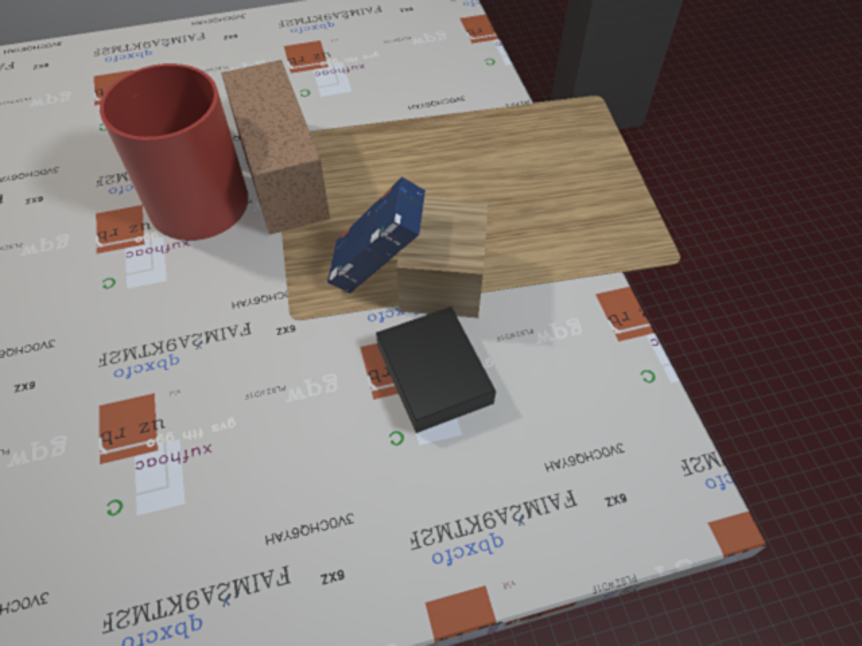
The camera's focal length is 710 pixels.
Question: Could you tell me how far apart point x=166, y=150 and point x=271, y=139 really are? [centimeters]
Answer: ~9cm

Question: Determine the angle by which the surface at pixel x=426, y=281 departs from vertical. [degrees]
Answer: ~0°

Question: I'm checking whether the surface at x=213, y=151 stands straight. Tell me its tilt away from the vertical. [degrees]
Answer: ~0°

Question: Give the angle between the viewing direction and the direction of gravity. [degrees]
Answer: ~34°

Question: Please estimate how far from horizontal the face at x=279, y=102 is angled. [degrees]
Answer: ~0°

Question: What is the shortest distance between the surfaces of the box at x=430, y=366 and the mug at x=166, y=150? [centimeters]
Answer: ~18cm

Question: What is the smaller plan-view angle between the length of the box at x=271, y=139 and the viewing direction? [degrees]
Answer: ~20°

